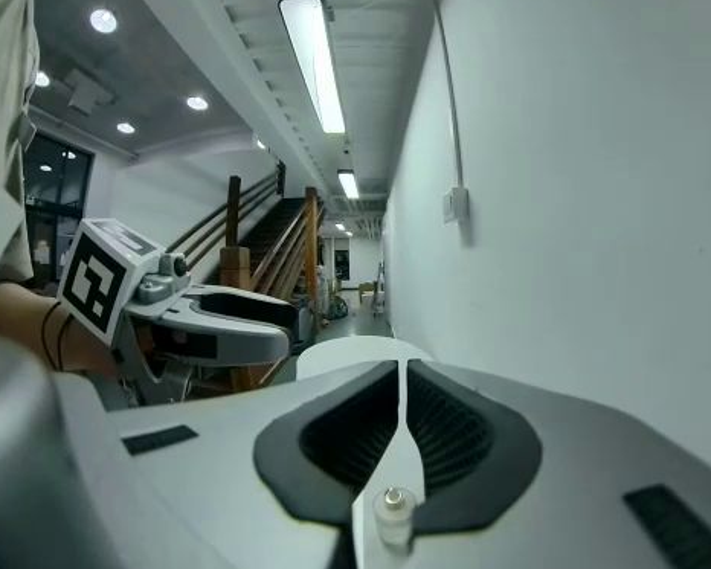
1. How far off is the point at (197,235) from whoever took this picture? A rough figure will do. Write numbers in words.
Three hundred four centimetres.
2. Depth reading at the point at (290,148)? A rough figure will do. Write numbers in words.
Two hundred twenty-one centimetres.
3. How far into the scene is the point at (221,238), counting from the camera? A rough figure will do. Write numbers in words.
Three hundred fifty-four centimetres.
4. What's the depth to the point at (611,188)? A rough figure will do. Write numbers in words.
Thirteen centimetres.
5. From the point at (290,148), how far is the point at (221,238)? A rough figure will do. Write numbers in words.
Two hundred nine centimetres.
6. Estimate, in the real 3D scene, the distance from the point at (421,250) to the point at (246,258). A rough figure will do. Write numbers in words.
One hundred twenty-four centimetres.
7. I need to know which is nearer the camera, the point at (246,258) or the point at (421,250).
The point at (421,250).
